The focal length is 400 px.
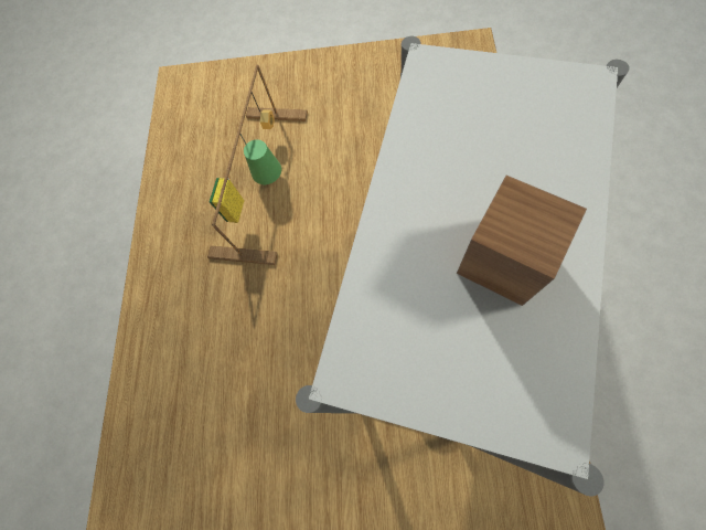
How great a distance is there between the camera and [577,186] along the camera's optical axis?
1.037 ft

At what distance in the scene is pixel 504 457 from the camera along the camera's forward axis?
0.406 m

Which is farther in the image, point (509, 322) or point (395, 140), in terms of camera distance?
point (395, 140)

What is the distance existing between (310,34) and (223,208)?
194.8 centimetres

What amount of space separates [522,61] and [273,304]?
67.0cm

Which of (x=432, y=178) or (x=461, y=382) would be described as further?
(x=432, y=178)

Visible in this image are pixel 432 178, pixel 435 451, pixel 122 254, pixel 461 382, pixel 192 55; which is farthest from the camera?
pixel 192 55

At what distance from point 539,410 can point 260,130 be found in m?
0.970

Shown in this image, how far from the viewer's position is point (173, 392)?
837 millimetres

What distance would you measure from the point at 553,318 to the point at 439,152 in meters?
0.158

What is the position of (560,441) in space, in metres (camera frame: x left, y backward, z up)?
(-0.132, -0.257, -0.112)

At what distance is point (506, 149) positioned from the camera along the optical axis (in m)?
0.333

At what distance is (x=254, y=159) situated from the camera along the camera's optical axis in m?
0.872

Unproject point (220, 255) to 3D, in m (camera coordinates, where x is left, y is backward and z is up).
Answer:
(0.303, -0.922, 0.021)

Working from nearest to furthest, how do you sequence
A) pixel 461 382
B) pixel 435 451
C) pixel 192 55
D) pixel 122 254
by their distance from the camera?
pixel 461 382
pixel 435 451
pixel 122 254
pixel 192 55

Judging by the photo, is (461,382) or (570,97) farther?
(570,97)

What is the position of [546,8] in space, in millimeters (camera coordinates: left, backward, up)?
(-1072, -2238, 1420)

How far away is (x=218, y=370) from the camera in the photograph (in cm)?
84.4

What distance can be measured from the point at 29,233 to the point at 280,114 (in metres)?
1.788

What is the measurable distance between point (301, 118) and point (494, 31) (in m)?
1.743

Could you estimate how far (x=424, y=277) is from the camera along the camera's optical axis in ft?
0.993

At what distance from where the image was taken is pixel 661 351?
1577 mm

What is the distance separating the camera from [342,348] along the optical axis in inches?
11.43
